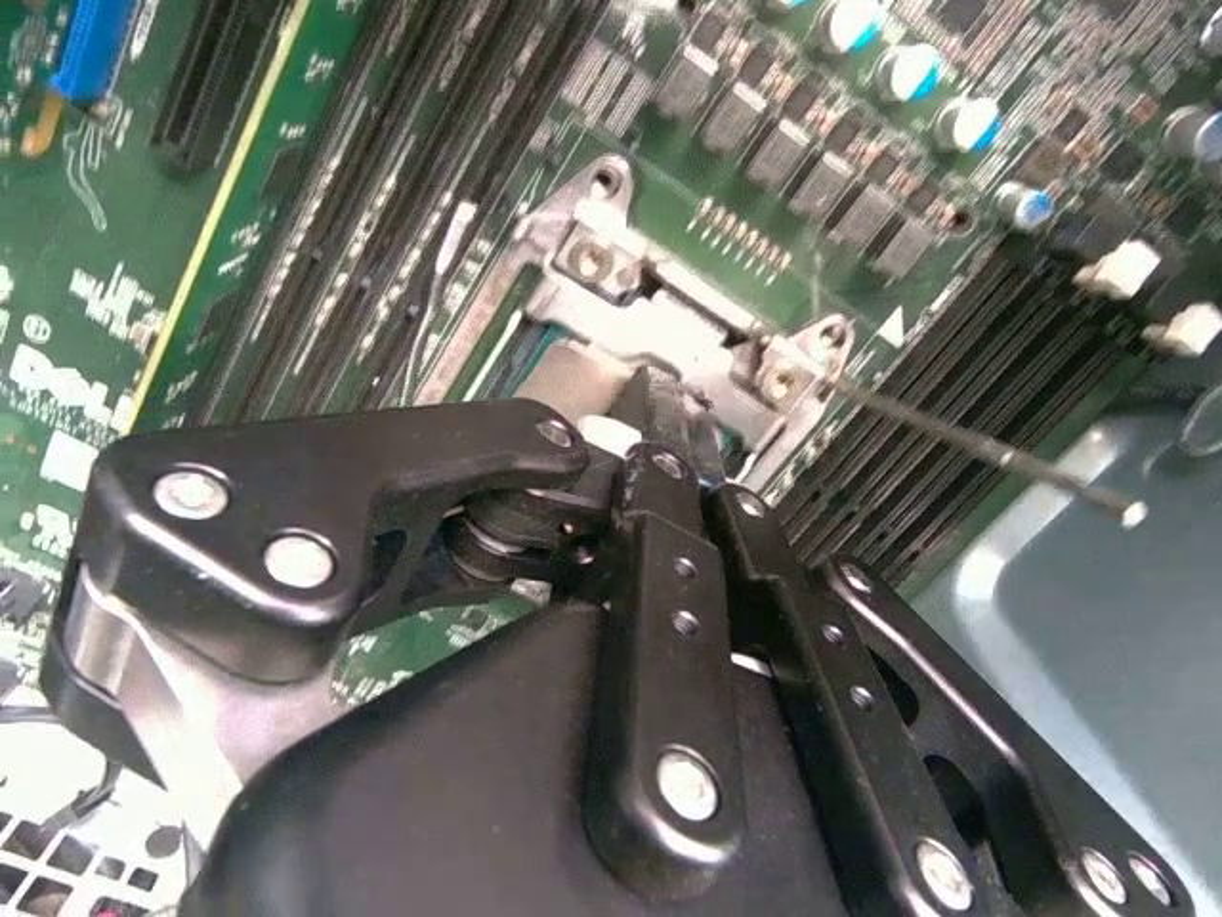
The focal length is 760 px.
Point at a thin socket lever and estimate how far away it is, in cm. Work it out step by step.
Pixel: (982, 447)
Edges: (821, 380), (1144, 519)
Span in pixels = √((1144 - 821)² + (519 - 380)²) = 352 px
Real span ≈ 7.3 cm
Distance from the camera = focal length · real span / span in pixels = 760 · 7.3 / 352 = 15.8 cm
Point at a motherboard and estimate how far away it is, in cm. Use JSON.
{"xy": [281, 209], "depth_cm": 14.2}
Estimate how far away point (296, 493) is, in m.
0.08
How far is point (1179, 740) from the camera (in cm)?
12.9
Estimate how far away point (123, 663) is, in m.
0.07
